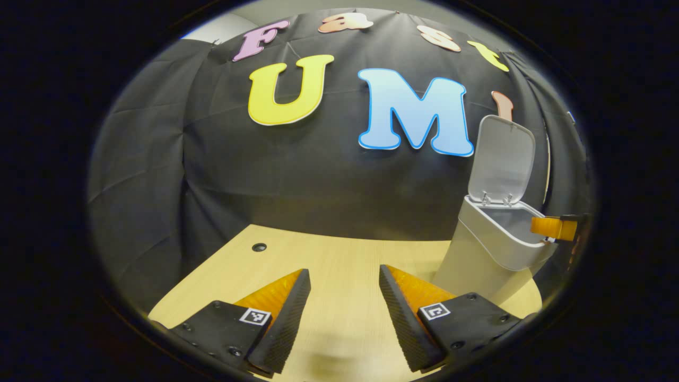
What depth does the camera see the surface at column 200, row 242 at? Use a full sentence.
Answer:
In this image, the depth of the surface at column 200, row 242 is roughly 76.2 centimetres.
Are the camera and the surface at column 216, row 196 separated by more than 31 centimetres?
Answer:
Yes
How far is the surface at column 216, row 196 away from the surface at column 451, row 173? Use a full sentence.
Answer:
The actual distance between the surface at column 216, row 196 and the surface at column 451, row 173 is close to 110.3 centimetres.
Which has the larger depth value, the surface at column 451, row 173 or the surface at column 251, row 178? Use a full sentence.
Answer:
Between the surface at column 451, row 173 and the surface at column 251, row 178, the greater distance from the camera belongs to the surface at column 251, row 178.
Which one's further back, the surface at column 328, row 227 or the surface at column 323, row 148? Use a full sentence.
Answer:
Seen from the camera, of the surface at column 328, row 227 and the surface at column 323, row 148 the further one is the surface at column 328, row 227.
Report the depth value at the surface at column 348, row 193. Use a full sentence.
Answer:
The depth of the surface at column 348, row 193 is 60.7 centimetres.
